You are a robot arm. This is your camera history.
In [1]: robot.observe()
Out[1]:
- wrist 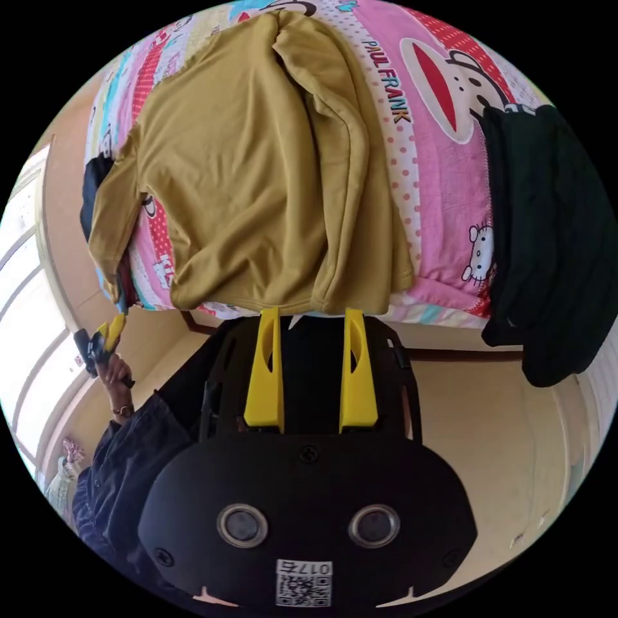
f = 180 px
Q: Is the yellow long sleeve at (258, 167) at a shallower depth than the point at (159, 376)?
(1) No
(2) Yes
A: (2) Yes
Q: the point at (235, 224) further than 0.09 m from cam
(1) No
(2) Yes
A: (2) Yes
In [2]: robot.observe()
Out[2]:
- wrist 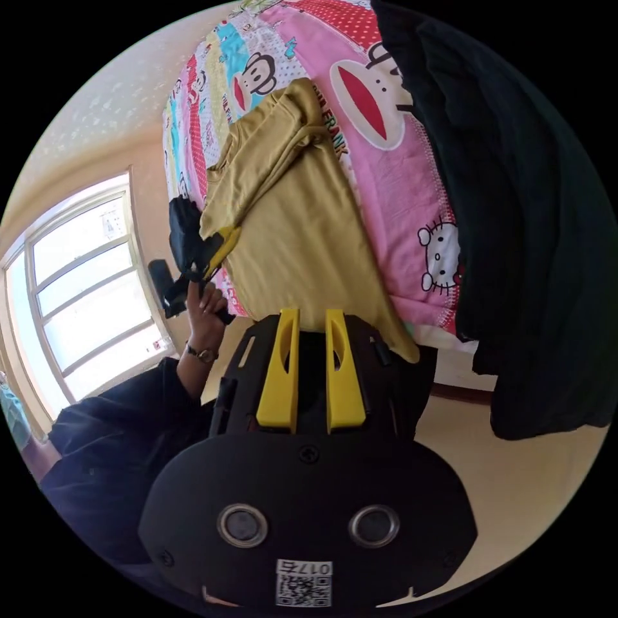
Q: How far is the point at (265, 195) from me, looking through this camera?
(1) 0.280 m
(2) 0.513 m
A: (1) 0.280 m
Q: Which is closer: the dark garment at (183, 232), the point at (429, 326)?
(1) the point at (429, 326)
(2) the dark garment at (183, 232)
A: (1) the point at (429, 326)
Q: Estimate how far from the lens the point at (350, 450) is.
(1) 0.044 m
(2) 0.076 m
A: (1) 0.044 m
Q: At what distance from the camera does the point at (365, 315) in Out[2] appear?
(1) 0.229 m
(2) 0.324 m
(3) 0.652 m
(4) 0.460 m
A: (1) 0.229 m
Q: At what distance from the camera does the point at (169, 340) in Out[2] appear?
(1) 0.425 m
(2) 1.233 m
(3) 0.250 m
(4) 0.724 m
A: (2) 1.233 m
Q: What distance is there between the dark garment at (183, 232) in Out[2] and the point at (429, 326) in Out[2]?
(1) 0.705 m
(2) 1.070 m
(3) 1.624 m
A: (1) 0.705 m
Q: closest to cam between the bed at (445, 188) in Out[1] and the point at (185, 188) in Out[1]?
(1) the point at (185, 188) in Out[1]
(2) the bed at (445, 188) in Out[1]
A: (2) the bed at (445, 188) in Out[1]
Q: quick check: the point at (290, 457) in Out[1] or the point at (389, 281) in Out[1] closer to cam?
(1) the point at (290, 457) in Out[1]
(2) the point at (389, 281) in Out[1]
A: (1) the point at (290, 457) in Out[1]
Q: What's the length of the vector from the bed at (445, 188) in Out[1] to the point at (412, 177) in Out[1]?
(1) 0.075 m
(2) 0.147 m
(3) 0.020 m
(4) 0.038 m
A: (4) 0.038 m
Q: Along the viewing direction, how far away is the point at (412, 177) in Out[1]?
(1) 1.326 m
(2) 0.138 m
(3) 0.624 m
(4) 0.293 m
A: (2) 0.138 m
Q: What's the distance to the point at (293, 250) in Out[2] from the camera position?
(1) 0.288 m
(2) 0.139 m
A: (1) 0.288 m
